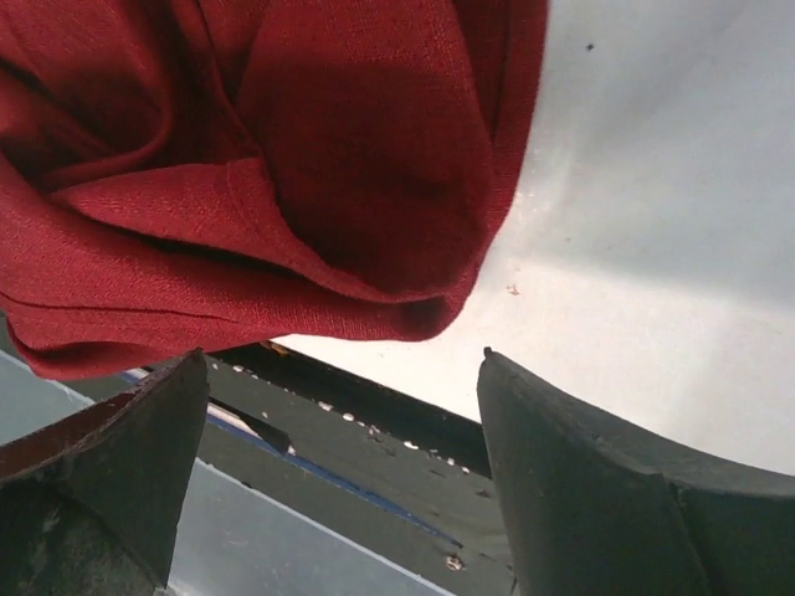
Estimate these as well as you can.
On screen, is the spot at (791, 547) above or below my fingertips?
Below.
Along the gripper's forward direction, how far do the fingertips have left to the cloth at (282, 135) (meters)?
0.064 meters.
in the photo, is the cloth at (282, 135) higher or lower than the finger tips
Higher.
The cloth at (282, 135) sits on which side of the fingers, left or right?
Left.
